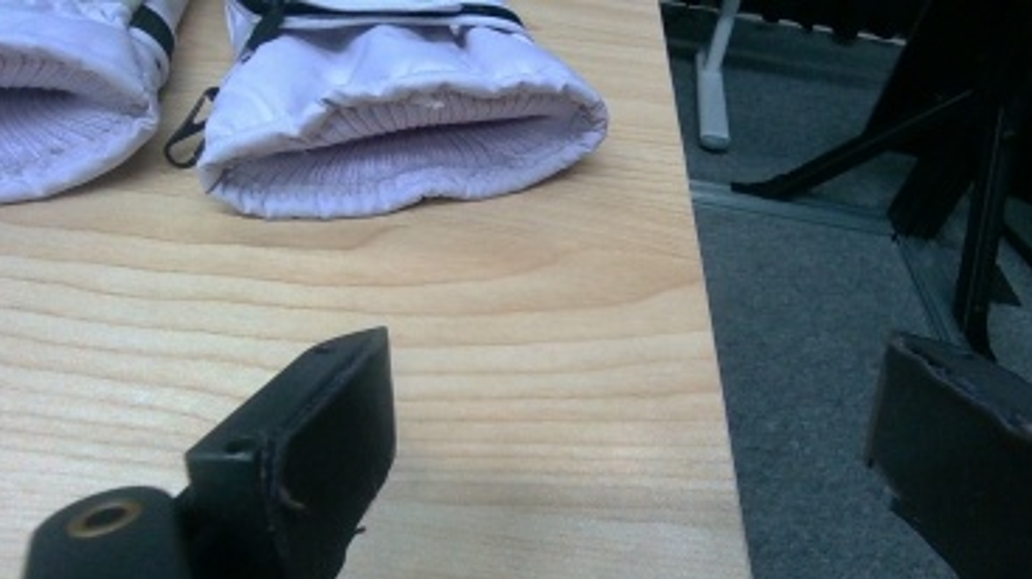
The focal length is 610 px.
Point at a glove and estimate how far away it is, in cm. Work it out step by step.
Location: (395, 102)
Endpoints: (212, 109), (603, 109)
Size in pixels = 603 - 212 = 391 px
Physical size: about 11.1 cm
Depth = focal length * physical size / size in pixels = 610 * 11.1 / 391 = 17.3 cm
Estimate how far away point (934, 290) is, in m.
1.188
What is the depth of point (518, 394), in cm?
14.5
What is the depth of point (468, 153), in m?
0.188
